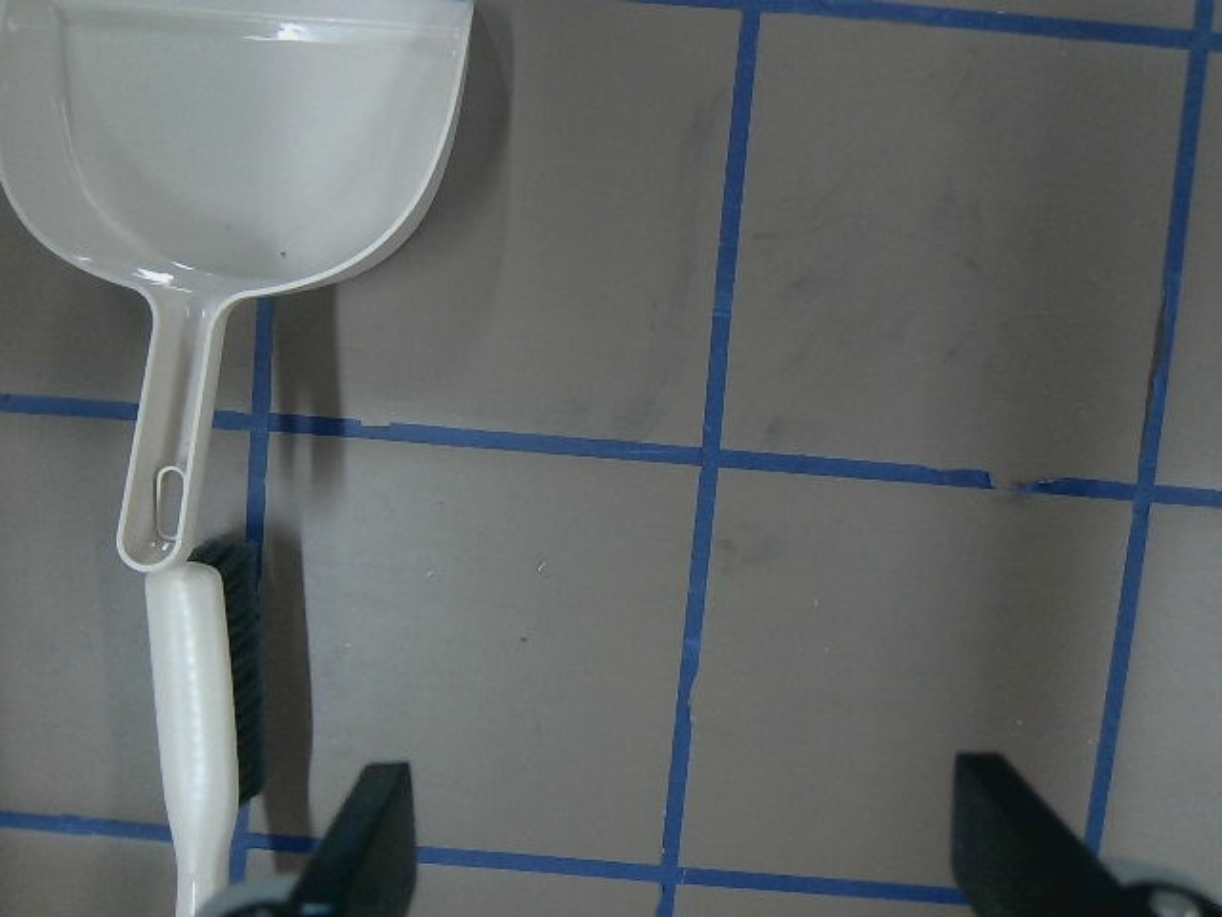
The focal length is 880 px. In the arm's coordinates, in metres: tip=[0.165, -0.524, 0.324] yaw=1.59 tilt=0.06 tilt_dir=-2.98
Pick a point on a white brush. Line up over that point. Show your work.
White brush: at (201, 707)
Where the gripper would land: (645, 545)
Error right in the image ≈ -0.222 m
Error up in the image ≈ -0.069 m
Image right, in the arm's axes = (cos(yaw), sin(yaw)) = (cos(1.59), sin(1.59)) = (-0.019, 1.000)
Image up, in the arm's axes = (-sin(yaw), cos(yaw)) = (-1.000, -0.019)
Move = error right × image right + error up × image up = -0.222 × (-0.019, 1.000) + (-0.069) × (-1.000, -0.019) = (0.073, -0.221) m
Target = tip + move = (0.165, -0.524) + (0.073, -0.221) = (0.238, -0.745) m
Distance to move = √(0.073² + (-0.221)²) = 0.233 m
Already lined up (within 0.02 m)? 0.233 ≥ 0.02, so no
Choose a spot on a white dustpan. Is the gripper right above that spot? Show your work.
White dustpan: at (249, 153)
Where the gripper would land: (645, 545)
Error right in the image ≈ -0.207 m
Error up in the image ≈ 0.215 m
Image right, in the arm's axes = (cos(yaw), sin(yaw)) = (cos(1.59), sin(1.59)) = (-0.019, 1.000)
Image up, in the arm's axes = (-sin(yaw), cos(yaw)) = (-1.000, -0.019)
Move = error right × image right + error up × image up = -0.207 × (-0.019, 1.000) + 0.215 × (-1.000, -0.019) = (-0.211, -0.211) m
Target = tip + move = (0.165, -0.524) + (-0.211, -0.211) = (-0.046, -0.735) m
Distance to move = √((-0.211)² + (-0.211)²) = 0.298 m
Lined up (within 0.02 m)? 0.298 ≥ 0.02, so no
